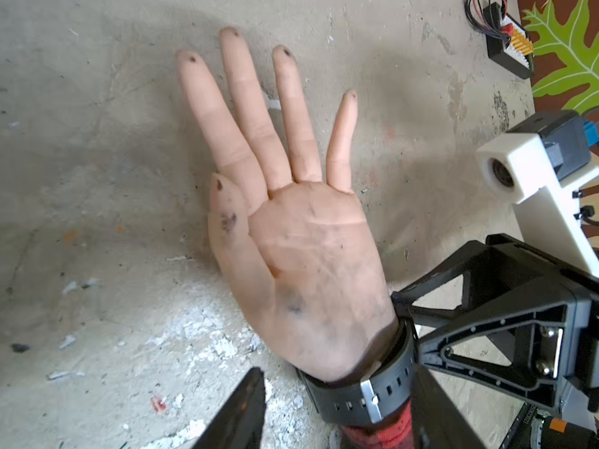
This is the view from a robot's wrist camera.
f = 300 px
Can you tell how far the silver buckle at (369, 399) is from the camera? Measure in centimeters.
The silver buckle at (369, 399) lies at roughly 14.9 centimeters from the camera.
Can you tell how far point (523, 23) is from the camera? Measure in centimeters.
Point (523, 23) lies at roughly 53.1 centimeters from the camera.
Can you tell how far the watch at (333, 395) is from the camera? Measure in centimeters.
The watch at (333, 395) lies at roughly 15.4 centimeters from the camera.
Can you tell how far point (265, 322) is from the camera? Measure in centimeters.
Point (265, 322) lies at roughly 13.4 centimeters from the camera.
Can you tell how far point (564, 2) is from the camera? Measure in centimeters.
Point (564, 2) lies at roughly 47.2 centimeters from the camera.
